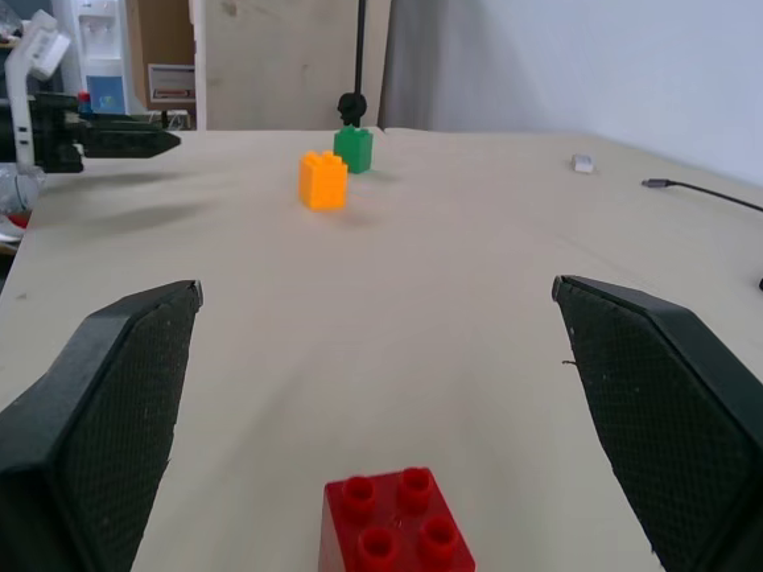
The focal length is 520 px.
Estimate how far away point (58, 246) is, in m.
0.34
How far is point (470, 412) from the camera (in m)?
0.23
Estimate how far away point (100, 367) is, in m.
0.07
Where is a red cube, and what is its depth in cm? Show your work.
Pixel: (396, 533)
Edges: (324, 519), (454, 519)
Apparent size = 454 - 324 = 130 px
Physical size: about 3.5 cm
Distance = focal length * physical size / apparent size = 520 * 3.5 / 130 = 14.0 cm
